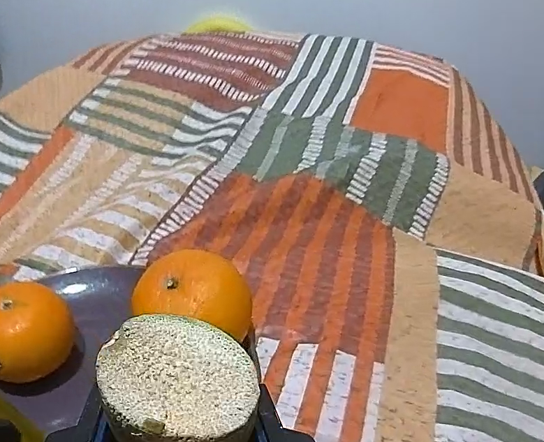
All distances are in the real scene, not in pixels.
* **range pixel (159, 352) to pixel (45, 79):** 52.4 cm
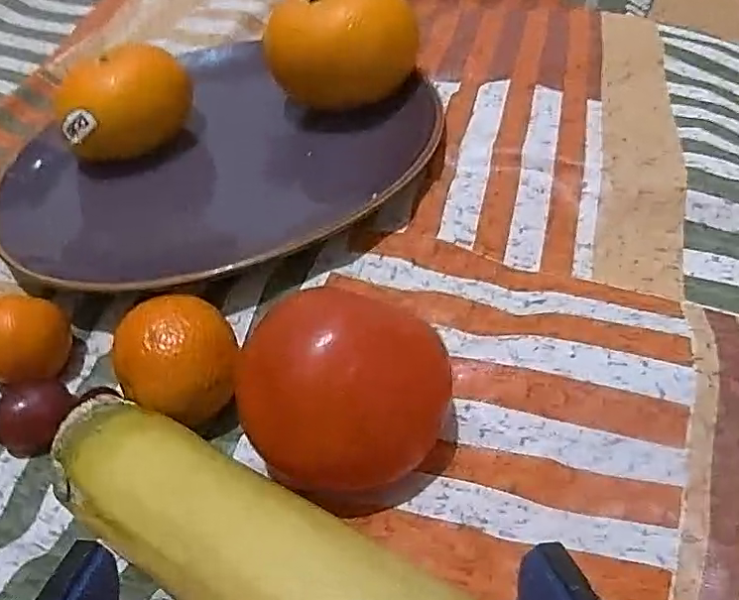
* **range pixel (626, 555) to pixel (37, 437):** 16.4 cm
